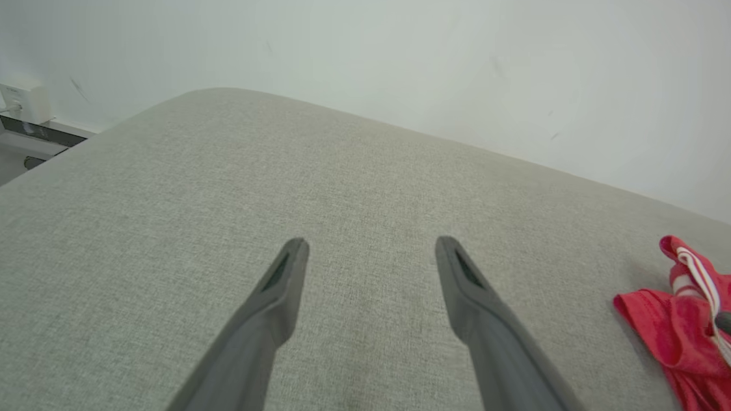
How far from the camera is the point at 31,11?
2.035 ft

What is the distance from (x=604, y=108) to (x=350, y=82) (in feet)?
1.571

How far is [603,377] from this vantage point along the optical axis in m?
0.183

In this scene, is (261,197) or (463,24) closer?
(261,197)

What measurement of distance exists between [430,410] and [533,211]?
215 millimetres

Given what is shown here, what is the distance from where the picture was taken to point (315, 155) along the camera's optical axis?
307 mm

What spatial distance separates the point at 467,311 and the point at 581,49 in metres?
0.643

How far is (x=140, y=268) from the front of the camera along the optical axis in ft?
0.593

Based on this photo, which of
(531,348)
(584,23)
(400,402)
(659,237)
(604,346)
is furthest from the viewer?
(584,23)

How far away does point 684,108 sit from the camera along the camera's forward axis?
0.570m

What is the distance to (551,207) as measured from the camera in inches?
12.45

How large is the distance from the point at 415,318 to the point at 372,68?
20.50 inches

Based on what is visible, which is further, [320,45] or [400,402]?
[320,45]

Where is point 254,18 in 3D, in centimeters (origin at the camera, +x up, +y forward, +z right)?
(34.4, 57.3, -20.4)

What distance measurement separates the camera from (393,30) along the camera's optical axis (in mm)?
554

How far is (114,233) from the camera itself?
7.69 inches

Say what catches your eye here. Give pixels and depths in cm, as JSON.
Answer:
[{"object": "garment", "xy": [683, 325], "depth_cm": 19.7}]

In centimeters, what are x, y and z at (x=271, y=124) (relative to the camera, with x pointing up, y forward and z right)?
(9.0, 35.0, -10.4)
